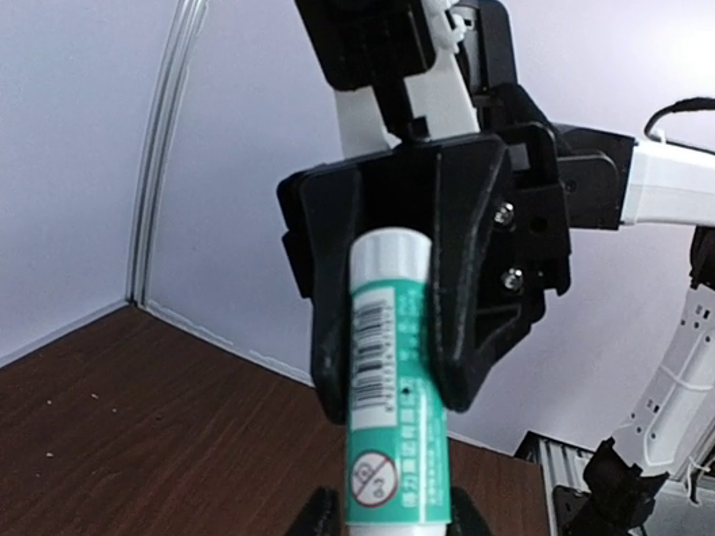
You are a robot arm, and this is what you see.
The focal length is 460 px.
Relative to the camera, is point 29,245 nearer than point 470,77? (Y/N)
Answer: N
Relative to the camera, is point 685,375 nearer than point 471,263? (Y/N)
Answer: N
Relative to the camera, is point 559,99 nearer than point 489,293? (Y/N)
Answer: N
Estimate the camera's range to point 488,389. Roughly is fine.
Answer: About 0.66 m
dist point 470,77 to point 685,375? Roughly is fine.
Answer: About 0.34 m
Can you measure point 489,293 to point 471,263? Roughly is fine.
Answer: About 0.04 m
